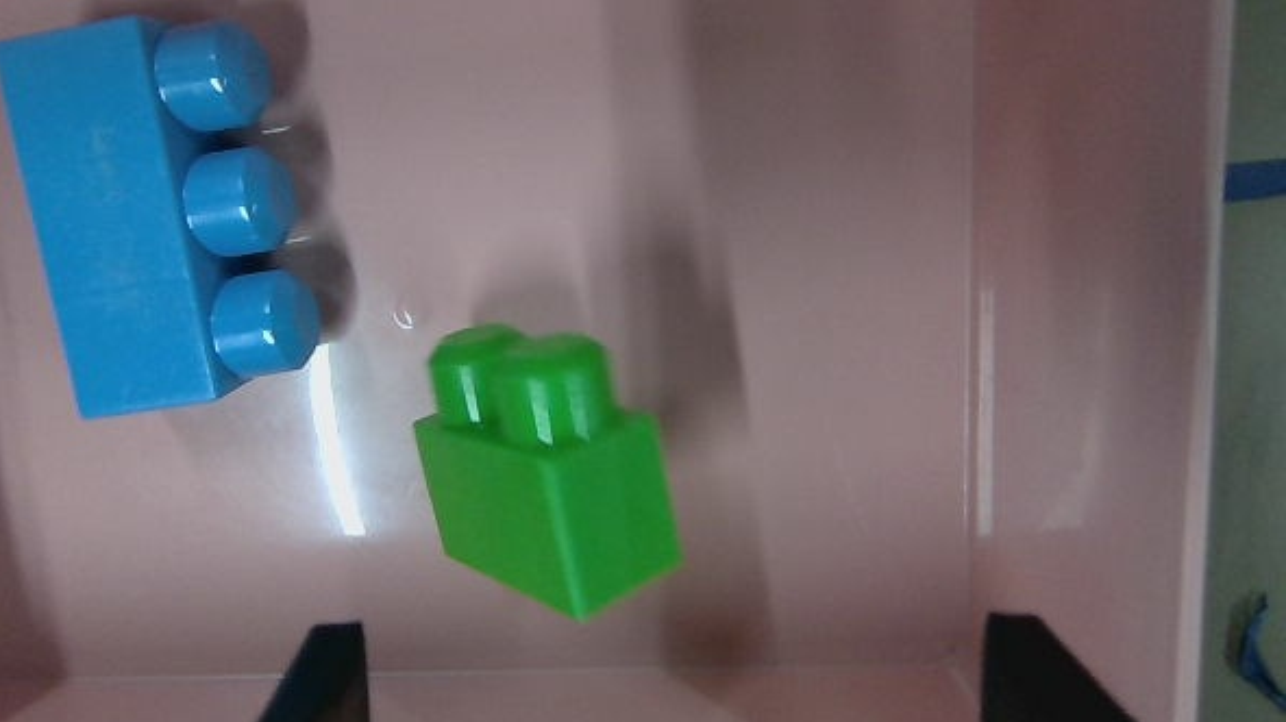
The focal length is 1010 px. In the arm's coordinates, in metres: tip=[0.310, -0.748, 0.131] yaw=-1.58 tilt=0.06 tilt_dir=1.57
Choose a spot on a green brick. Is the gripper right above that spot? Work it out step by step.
Green brick: at (547, 472)
Where the gripper would land: (668, 507)
Gap right in the image: about -0.026 m
Gap up in the image: about 0.013 m
Image right, in the arm's axes = (cos(yaw), sin(yaw)) = (cos(-1.58), sin(-1.58)) = (-0.009, -1.000)
Image up, in the arm's axes = (-sin(yaw), cos(yaw)) = (1.000, -0.009)
Move = gap right * image right + gap up * image up = -0.026 * (-0.009, -1.000) + 0.013 * (1.000, -0.009) = (0.013, 0.026) m
Goal = tip + move = (0.310, -0.748) + (0.013, 0.026) = (0.323, -0.722) m
Distance to move = sqrt(0.013^2 + 0.026^2) = 0.029 m
Lined up (within 0.02 m)? 0.029 >= 0.02, so no
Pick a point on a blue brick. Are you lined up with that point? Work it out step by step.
Blue brick: at (131, 246)
Where the gripper would land: (668, 507)
Gap right in the image: about -0.131 m
Gap up in the image: about 0.059 m
Image right, in the arm's axes = (cos(yaw), sin(yaw)) = (cos(-1.58), sin(-1.58)) = (-0.009, -1.000)
Image up, in the arm's axes = (-sin(yaw), cos(yaw)) = (1.000, -0.009)
Move = gap right * image right + gap up * image up = -0.131 * (-0.009, -1.000) + 0.059 * (1.000, -0.009) = (0.060, 0.130) m
Goal = tip + move = (0.310, -0.748) + (0.060, 0.130) = (0.370, -0.618) m
Distance to move = sqrt(0.060^2 + 0.130^2) = 0.143 m
Lined up (within 0.02 m)? 0.143 >= 0.02, so no
